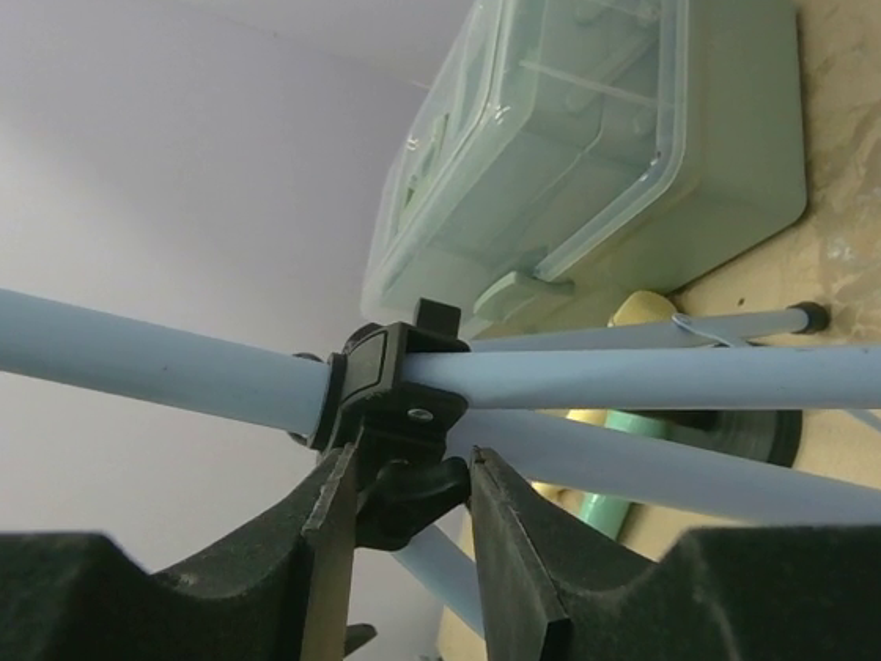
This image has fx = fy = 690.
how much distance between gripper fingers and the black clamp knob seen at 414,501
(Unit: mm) ~12mm
